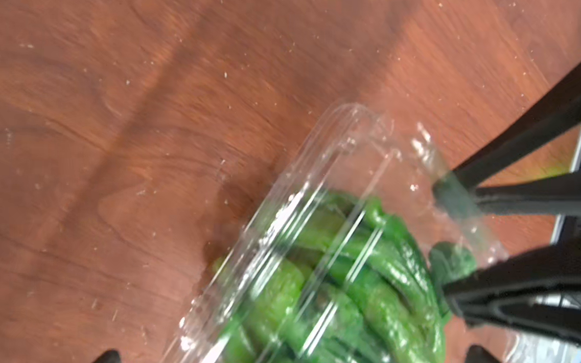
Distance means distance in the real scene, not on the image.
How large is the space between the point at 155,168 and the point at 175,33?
5.5 centimetres

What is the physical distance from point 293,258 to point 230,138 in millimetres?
61

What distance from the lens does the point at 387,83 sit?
0.199 m

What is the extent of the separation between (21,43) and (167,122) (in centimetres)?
5.5

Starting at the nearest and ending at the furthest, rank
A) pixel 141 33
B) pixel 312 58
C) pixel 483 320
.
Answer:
pixel 483 320
pixel 141 33
pixel 312 58

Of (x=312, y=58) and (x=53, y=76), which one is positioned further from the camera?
(x=312, y=58)

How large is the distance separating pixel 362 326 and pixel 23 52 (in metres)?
0.170

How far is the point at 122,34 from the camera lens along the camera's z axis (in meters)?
0.136

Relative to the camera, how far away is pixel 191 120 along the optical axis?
151 millimetres

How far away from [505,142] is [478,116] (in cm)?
12.1

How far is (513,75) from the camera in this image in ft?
0.846

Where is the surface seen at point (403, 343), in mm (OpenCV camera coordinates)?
(53, 69, 161)

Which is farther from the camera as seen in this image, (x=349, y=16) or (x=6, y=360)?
(x=349, y=16)

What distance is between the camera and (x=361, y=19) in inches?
7.34

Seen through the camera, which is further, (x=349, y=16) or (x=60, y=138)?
(x=349, y=16)

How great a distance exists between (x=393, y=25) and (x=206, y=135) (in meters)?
0.128

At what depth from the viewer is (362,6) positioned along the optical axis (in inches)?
7.32

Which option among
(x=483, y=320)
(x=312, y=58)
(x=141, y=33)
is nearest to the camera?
(x=483, y=320)

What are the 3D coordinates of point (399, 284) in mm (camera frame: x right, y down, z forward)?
(49, 42, 154)

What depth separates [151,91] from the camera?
143mm

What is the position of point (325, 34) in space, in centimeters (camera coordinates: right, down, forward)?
(1.9, -7.3, 17.7)

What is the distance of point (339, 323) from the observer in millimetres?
158

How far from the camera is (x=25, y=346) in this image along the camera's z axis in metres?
0.133
